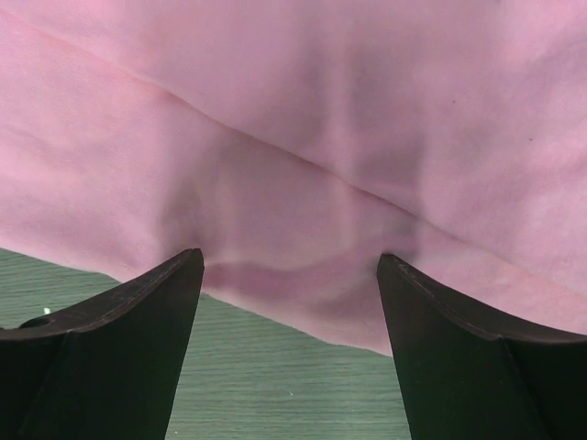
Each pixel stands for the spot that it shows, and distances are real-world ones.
The direct distance between the point at (358, 426) and the point at (530, 222) works out to 13 centimetres.
The estimated depth of the point at (146, 23) from the camera is 13 centimetres.
Relative to the camera, the point at (123, 96) sits at a depth of 14 centimetres.
Comparing how far the point at (530, 222) and the point at (358, 426) are from the camera, the nearer is the point at (530, 222).
The point at (282, 262) sits 16 centimetres from the camera.
The point at (227, 242) appears at a camera distance of 16 centimetres.
Judging by eye, the point at (485, 209) is 14 centimetres from the camera.
